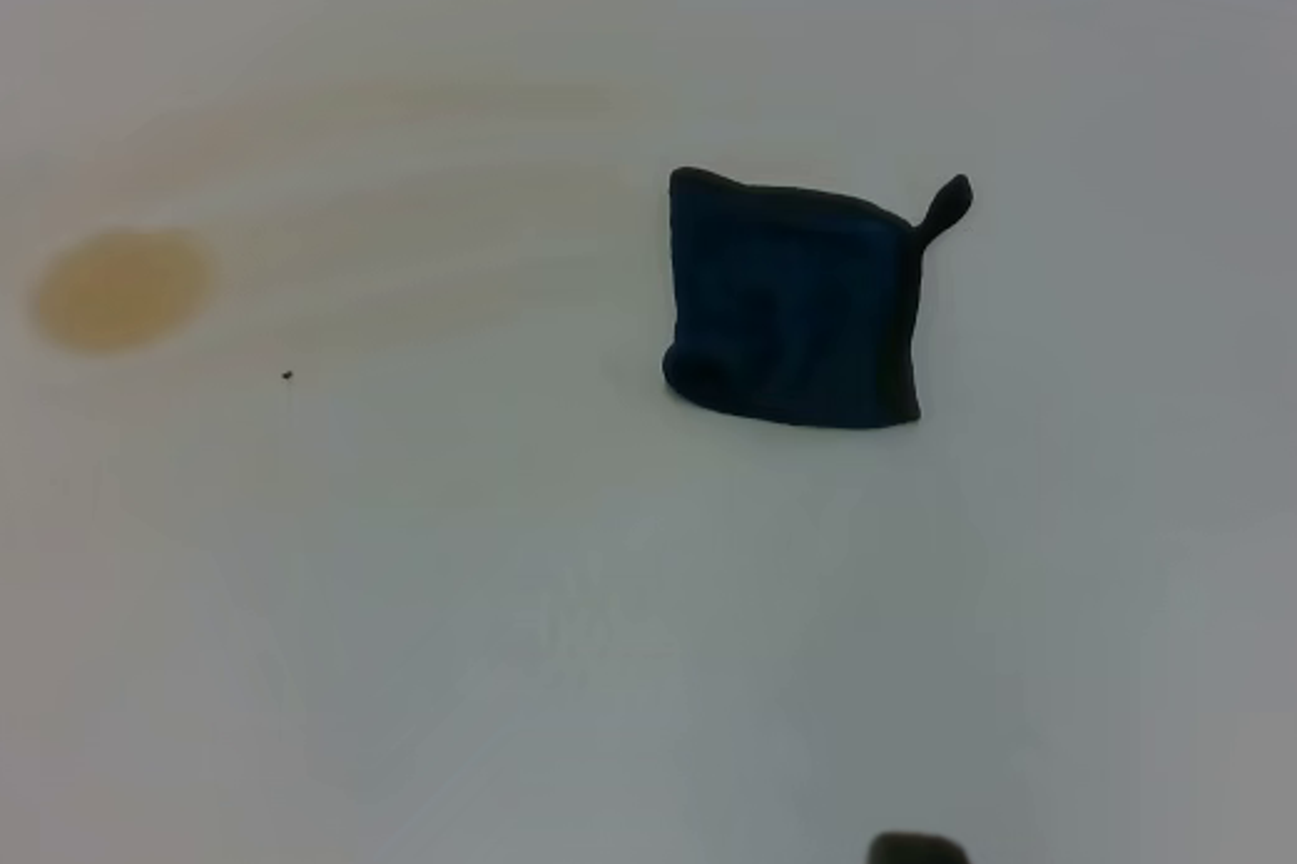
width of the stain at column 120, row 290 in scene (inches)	3
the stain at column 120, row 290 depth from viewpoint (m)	0.62
